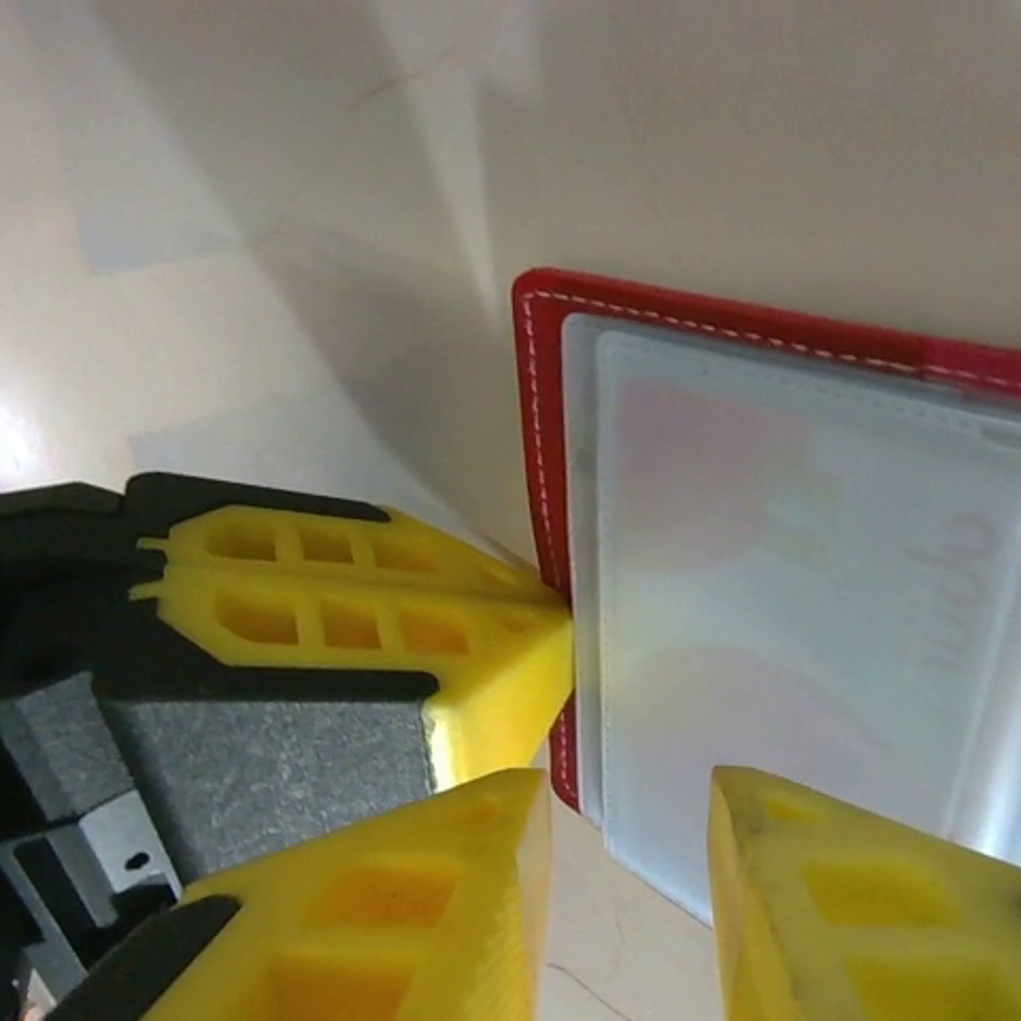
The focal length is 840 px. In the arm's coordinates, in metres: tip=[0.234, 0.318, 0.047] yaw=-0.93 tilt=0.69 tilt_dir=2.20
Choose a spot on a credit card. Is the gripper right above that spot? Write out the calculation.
Credit card: pixel (794, 551)
Where the gripper would land: (750, 699)
Error right in the image ~ 0.004 m
Error up in the image ~ 0.024 m
Image right, in the arm's axes = (cos(yaw), sin(yaw)) = (cos(-0.93), sin(-0.93)) = (0.598, -0.802)
Image up, in the arm's axes = (-sin(yaw), cos(yaw)) = (0.802, 0.598)
Move = error right * image right + error up * image up = 0.004 * (0.598, -0.802) + 0.024 * (0.802, 0.598) = (0.022, 0.011) m
New position = tip + move = (0.234, 0.318) + (0.022, 0.011) = (0.256, 0.329) m
Length of the move = sqrt(0.022**2 + 0.011**2) = 0.025 m
Lined up (within 0.02 m)? 0.025 >= 0.02, so no
